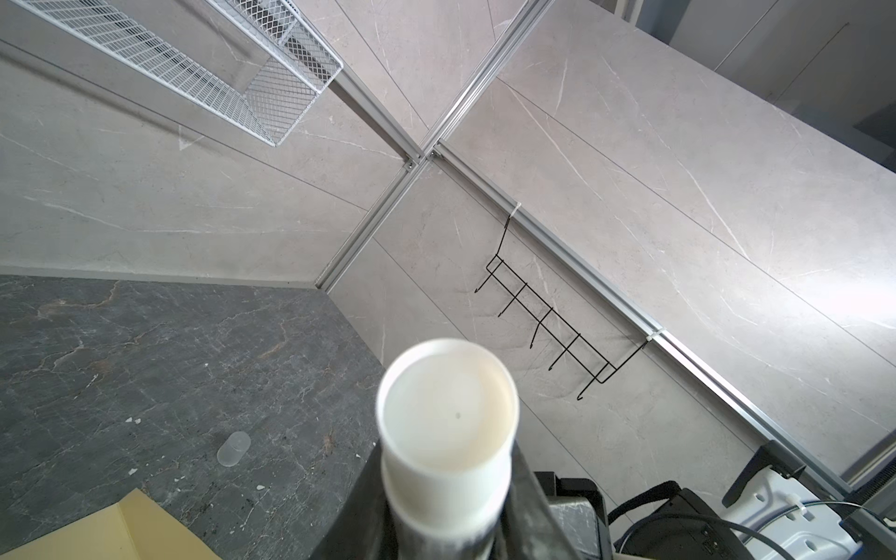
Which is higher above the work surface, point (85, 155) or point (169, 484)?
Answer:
Point (85, 155)
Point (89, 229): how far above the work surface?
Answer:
About 4.7 cm
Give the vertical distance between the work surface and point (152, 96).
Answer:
About 23.5 cm
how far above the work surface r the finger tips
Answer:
About 32.8 cm
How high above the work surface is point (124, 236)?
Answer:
About 4.4 cm
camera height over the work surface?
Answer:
About 37.9 cm
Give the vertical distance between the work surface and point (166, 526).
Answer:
About 2.5 cm
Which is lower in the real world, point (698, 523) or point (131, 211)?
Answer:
Point (131, 211)
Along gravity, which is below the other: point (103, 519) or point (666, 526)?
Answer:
Point (103, 519)
